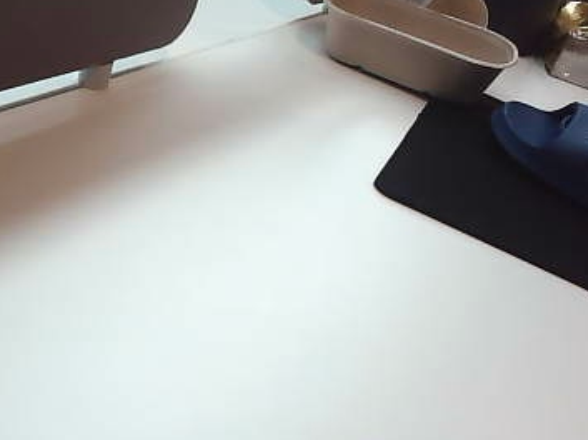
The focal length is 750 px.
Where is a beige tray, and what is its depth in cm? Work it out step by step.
Location: (435, 54)
Endpoints: (327, 16), (495, 75)
Apparent span = √((495 − 327)² + (75 − 16)²) = 178 px
Actual span ≈ 16.4 cm
Depth = focal length × actual span ÷ apparent span = 750 × 16.4 ÷ 178 = 69.1 cm
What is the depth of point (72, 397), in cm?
33.4
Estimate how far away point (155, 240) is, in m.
0.44
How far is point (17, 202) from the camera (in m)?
0.44
